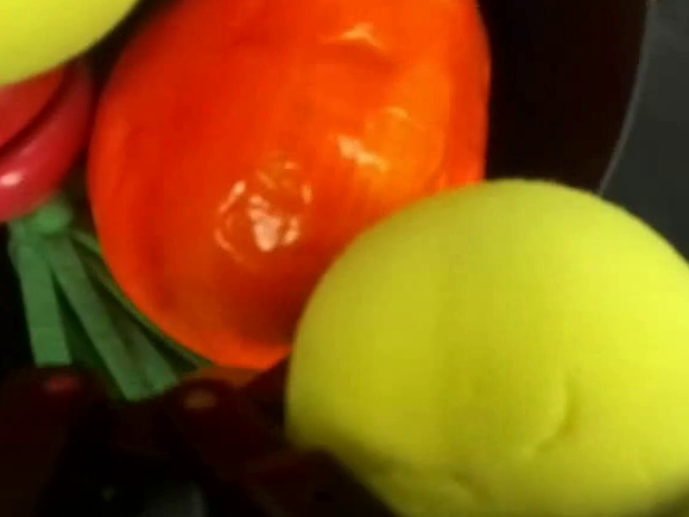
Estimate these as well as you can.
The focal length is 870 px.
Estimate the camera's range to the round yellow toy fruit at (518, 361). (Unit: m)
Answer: Close to 0.117 m.
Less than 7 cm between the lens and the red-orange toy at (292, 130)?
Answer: nope
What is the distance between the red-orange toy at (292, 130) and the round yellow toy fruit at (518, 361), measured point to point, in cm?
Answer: I'd say 5.2 cm.
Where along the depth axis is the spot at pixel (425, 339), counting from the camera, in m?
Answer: 0.122 m.
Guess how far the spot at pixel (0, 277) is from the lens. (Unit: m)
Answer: I'd say 0.203 m.
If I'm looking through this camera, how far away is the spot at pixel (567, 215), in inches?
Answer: Roughly 5.1 in from the viewpoint.
